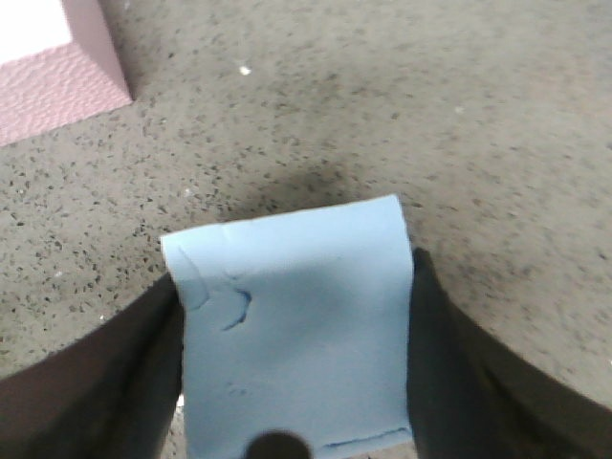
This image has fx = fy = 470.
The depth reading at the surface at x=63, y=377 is 0.071 meters.
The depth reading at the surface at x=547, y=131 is 0.214 meters.
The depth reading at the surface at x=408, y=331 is 0.114 meters.
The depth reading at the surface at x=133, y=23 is 0.208 meters.
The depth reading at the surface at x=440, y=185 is 0.209 meters.
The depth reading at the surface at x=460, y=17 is 0.216 meters.
